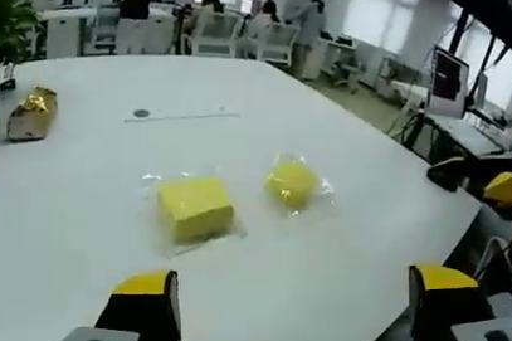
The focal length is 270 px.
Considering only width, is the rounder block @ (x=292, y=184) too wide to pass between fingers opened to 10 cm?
nope
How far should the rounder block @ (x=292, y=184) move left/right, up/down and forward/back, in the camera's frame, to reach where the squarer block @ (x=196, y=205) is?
11.7 cm left; 1.5 cm down; 10.6 cm back
